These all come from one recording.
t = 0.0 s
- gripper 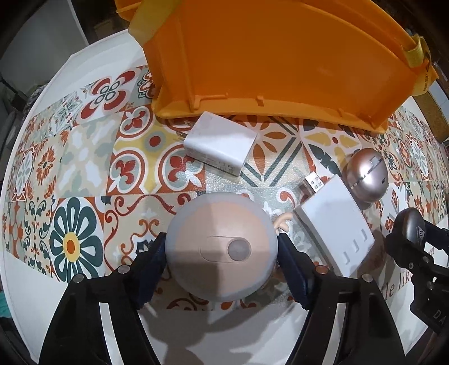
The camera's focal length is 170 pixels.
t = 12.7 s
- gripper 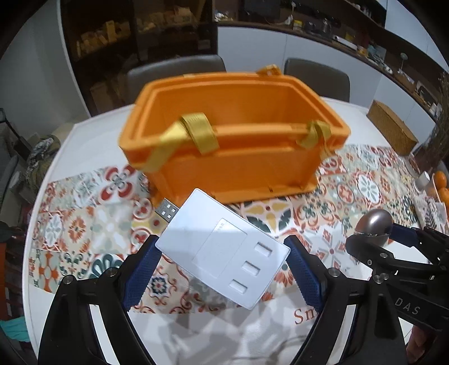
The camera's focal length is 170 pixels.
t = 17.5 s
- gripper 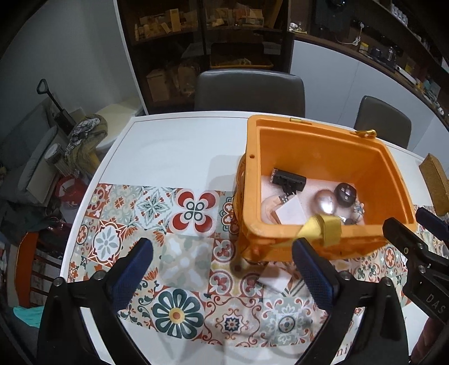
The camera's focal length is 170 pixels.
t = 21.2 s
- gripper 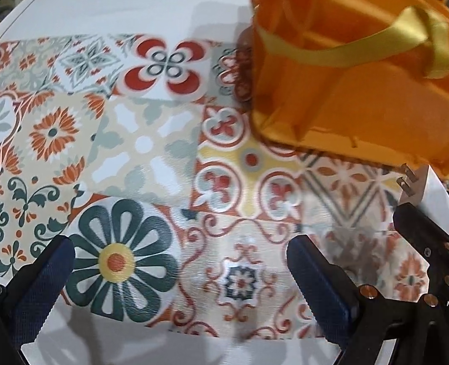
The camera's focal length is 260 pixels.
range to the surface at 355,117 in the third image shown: 789 millimeters
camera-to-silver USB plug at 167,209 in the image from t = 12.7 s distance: 115 millimeters
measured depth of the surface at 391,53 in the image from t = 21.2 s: 108 millimeters
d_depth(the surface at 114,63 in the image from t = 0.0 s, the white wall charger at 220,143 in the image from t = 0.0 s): 77 millimeters
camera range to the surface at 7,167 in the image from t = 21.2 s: 178 millimeters
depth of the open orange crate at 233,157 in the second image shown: 193 millimeters
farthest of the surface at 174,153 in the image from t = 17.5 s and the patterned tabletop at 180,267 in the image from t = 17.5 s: the surface at 174,153 in the image from t = 17.5 s
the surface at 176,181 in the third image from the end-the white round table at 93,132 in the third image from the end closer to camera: the surface at 176,181 in the third image from the end
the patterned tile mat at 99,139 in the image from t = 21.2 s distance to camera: 203 millimeters
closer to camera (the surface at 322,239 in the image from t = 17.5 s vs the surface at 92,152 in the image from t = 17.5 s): the surface at 322,239 in the image from t = 17.5 s
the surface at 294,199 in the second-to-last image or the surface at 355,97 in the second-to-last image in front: the surface at 294,199 in the second-to-last image
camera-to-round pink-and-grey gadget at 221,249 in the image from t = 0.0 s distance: 88 millimeters
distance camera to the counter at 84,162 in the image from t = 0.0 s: 138 millimeters
